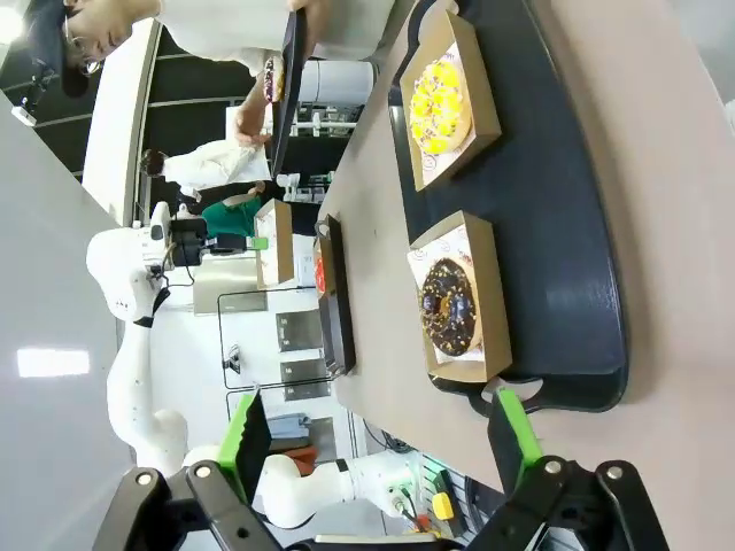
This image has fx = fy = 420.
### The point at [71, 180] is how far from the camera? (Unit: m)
About 2.61 metres.

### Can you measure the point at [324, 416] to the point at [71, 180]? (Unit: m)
About 3.30 metres.

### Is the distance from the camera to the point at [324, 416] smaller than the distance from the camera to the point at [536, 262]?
No.

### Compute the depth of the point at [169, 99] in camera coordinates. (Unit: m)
About 4.08 metres.

